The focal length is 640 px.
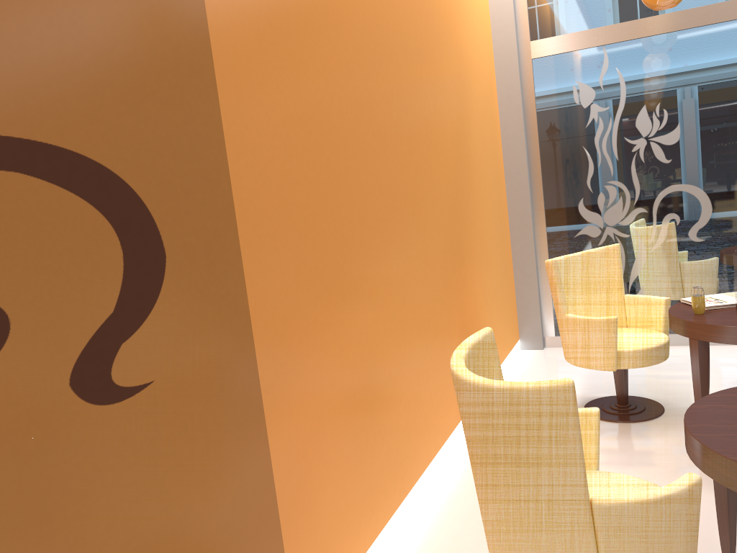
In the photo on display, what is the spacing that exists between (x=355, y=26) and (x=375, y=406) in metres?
1.67

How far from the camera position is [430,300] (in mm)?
3530

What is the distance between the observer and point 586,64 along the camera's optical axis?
522cm

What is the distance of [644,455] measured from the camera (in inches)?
133

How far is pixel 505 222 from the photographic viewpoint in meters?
5.46

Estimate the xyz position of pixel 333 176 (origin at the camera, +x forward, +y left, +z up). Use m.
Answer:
(2.53, 0.14, 0.39)

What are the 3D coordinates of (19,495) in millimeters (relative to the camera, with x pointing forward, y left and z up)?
(1224, 670, -419)

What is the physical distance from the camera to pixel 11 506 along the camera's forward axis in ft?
3.97

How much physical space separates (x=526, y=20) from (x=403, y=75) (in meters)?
2.55

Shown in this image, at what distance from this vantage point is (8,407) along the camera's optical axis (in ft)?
3.99

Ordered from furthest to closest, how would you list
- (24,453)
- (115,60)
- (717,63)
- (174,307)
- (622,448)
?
1. (717,63)
2. (622,448)
3. (174,307)
4. (115,60)
5. (24,453)

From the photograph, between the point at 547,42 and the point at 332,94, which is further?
the point at 547,42

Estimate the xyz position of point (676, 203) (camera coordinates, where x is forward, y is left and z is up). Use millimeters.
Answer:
(5124, -2470, 587)

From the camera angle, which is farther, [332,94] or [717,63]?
[717,63]

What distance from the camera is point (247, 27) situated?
6.67 ft

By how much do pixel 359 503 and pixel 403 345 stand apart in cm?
82

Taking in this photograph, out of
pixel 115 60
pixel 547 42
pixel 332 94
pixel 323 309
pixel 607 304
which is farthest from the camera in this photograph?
pixel 547 42

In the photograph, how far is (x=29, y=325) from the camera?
49.8 inches

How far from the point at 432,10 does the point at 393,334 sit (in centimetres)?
209

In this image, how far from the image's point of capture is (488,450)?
1.82 meters

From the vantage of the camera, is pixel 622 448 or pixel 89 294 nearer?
pixel 89 294

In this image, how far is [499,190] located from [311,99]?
10.5 feet

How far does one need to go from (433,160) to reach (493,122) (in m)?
1.76
